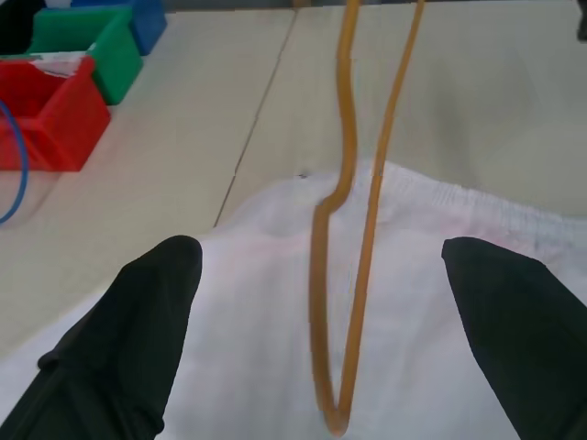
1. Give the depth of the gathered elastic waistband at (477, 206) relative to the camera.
300 mm.
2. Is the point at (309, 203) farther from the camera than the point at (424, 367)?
Yes.
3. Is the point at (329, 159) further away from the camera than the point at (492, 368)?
Yes.
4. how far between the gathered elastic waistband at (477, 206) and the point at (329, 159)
147 mm.
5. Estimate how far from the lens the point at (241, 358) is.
254 mm.
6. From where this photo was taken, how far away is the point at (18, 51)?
499 mm.
